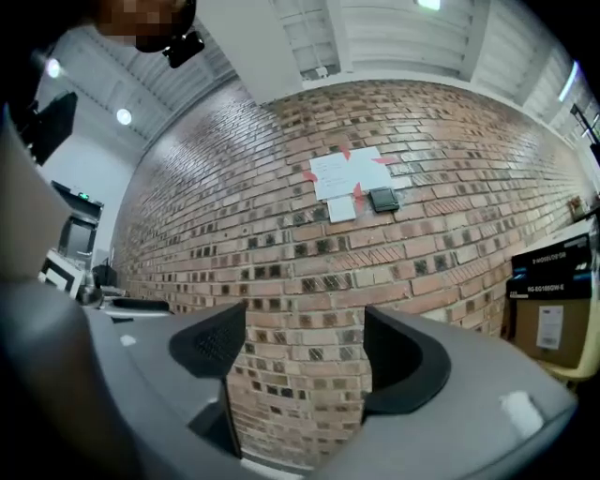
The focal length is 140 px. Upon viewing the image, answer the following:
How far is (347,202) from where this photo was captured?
476 millimetres

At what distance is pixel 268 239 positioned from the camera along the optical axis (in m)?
0.541

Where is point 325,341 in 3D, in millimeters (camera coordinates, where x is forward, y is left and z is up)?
(395, -79, -334)

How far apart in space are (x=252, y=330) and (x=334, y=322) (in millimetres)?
307

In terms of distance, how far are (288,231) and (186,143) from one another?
5.874 ft

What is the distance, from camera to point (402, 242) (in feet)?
1.317

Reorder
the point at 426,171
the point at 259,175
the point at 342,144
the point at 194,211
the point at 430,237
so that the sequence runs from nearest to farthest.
the point at 430,237
the point at 426,171
the point at 342,144
the point at 259,175
the point at 194,211

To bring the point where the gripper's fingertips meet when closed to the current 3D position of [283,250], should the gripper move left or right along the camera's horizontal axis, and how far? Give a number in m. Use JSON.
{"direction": "left", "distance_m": 0.057}

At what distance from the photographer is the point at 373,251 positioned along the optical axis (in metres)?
0.423

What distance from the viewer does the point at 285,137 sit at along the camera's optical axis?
666mm

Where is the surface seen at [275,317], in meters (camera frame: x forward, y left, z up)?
(0.459, 0.092, -0.280)

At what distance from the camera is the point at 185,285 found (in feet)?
2.065

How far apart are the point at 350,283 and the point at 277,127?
0.909 metres

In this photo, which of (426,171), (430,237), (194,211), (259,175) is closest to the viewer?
(430,237)

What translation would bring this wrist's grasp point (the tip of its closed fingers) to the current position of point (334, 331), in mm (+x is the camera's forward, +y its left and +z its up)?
(290, -111, -243)

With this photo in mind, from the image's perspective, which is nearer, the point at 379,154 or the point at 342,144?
the point at 379,154

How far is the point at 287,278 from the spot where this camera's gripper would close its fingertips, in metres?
0.387

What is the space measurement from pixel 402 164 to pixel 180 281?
1235 millimetres

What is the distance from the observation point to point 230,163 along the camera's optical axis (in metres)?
0.748

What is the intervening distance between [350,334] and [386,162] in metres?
0.637

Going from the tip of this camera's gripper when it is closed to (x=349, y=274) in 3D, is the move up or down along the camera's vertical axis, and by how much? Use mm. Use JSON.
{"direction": "down", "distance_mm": 61}

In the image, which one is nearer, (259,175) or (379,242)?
(379,242)

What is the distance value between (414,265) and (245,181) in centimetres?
79.6

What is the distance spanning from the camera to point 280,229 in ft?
1.760

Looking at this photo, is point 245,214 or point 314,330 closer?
point 314,330

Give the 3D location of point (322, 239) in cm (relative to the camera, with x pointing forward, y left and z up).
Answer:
(48.1, -7.4, -0.5)

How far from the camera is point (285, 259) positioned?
501mm
